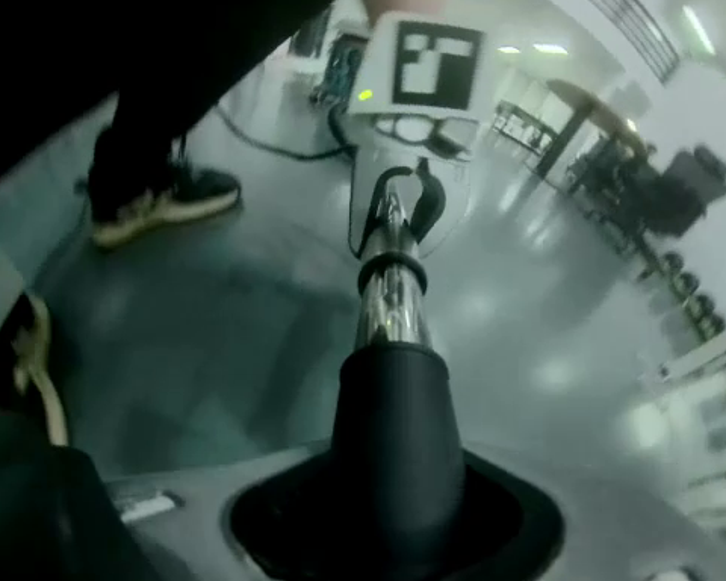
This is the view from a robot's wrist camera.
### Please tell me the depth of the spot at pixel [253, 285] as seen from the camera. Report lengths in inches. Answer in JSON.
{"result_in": 12.9}

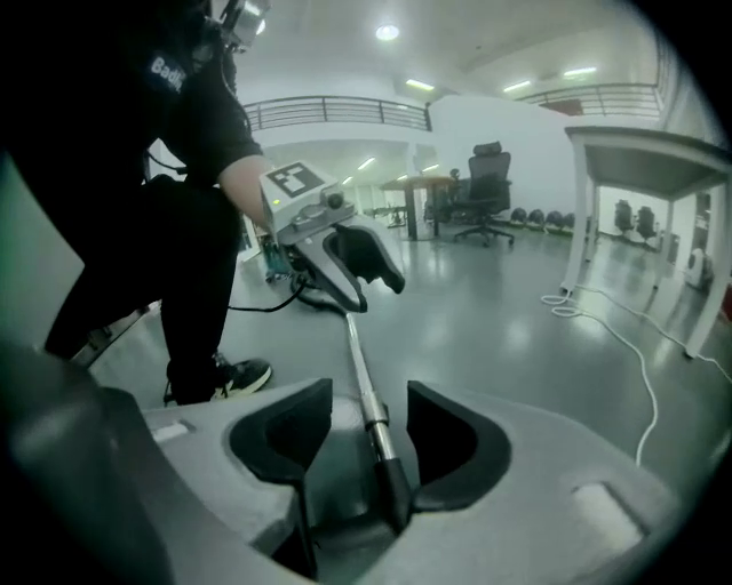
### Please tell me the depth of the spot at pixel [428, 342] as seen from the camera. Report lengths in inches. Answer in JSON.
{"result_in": 20.0}

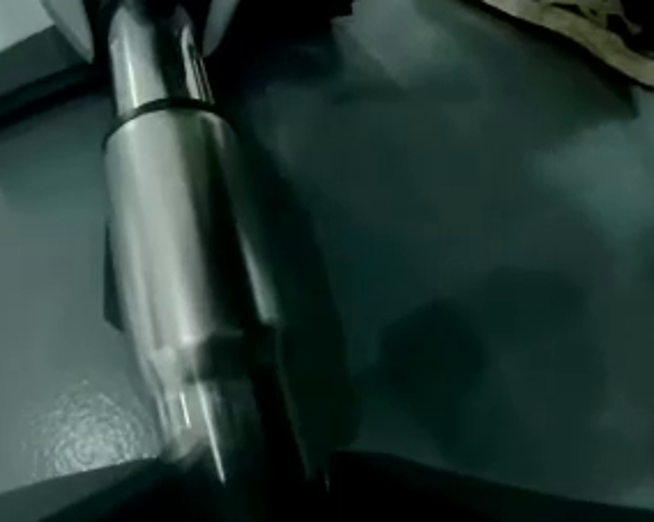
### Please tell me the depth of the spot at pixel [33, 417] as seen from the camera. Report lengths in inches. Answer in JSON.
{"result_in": 3.8}

